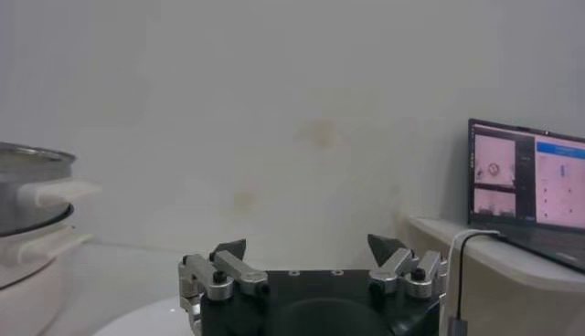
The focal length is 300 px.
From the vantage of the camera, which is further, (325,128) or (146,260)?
(325,128)

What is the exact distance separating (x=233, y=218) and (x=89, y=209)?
32.3 centimetres

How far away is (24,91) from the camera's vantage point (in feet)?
2.142

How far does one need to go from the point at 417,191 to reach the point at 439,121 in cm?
17.9

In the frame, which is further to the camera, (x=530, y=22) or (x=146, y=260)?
(x=530, y=22)

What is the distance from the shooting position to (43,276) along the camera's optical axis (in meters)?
0.359

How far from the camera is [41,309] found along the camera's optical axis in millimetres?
360

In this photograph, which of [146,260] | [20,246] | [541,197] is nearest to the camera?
[20,246]

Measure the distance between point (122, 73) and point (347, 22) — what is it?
1.736 ft

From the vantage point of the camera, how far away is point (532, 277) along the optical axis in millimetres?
399

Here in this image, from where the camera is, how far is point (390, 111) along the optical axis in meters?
0.722

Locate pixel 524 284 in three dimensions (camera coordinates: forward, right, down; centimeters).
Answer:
(40.4, 31.1, 15.0)

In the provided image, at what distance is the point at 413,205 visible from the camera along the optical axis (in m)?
0.750

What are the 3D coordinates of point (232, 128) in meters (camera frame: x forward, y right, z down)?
(0.693, -0.143, -0.104)

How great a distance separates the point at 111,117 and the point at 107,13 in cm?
23.1

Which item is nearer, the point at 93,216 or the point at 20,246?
the point at 20,246

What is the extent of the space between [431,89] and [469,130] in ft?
0.435

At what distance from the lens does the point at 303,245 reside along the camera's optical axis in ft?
2.394

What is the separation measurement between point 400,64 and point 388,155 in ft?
0.720

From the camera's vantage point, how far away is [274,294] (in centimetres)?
14.8

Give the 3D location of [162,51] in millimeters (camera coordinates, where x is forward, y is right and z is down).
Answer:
(679, -301, -277)

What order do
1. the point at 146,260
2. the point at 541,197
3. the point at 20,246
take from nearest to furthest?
1. the point at 20,246
2. the point at 146,260
3. the point at 541,197

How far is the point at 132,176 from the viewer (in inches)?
26.84
